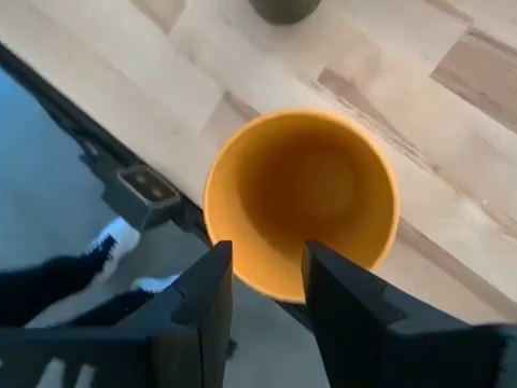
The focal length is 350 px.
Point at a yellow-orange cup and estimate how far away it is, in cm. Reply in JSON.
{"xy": [299, 186], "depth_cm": 27.3}
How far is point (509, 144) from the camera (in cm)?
23.3
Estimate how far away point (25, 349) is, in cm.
3.4
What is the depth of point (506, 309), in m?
0.243
